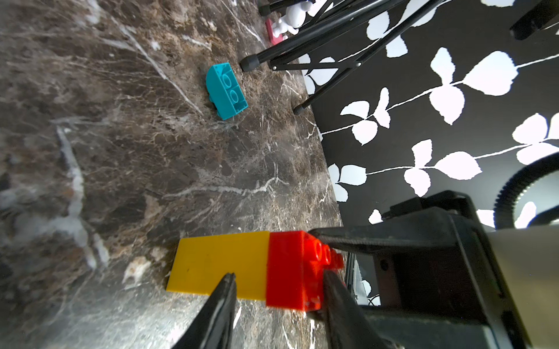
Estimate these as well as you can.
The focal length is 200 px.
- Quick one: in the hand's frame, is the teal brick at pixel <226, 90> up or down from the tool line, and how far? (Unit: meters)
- Up by 0.063m
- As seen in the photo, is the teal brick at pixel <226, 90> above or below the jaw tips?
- Above
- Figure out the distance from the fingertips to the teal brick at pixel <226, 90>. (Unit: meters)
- Roughly 0.183m
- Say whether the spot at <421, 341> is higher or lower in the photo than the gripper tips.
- Lower
